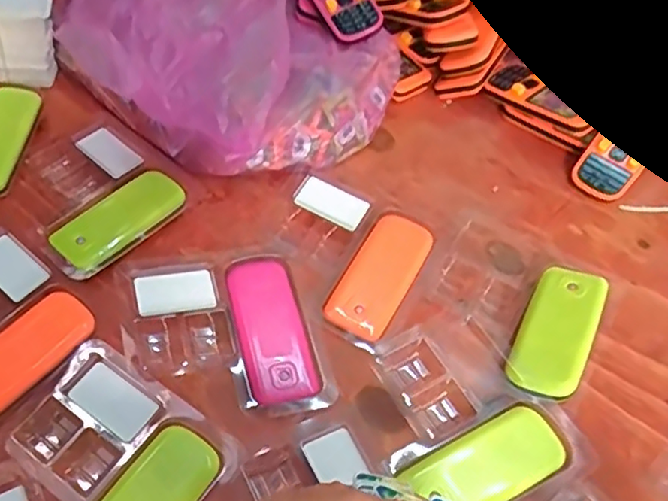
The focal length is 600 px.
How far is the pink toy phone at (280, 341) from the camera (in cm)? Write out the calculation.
Edge pixels: (249, 260), (291, 404)
Actual size parallel to the image plane ≈ 10.1 cm
Apparent size = √((291 - 249)² + (404 - 260)²) = 150 px
Distance from the camera = focal length × actual size / apparent size = 600 × 10.1 / 150 = 40.4 cm
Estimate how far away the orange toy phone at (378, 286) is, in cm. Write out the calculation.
Edge pixels: (411, 219), (346, 332)
Actual size parallel to the image plane ≈ 9.4 cm
Apparent size = √((411 - 346)² + (332 - 219)²) = 130 px
Distance from the camera = focal length × actual size / apparent size = 600 × 9.4 / 130 = 43.4 cm
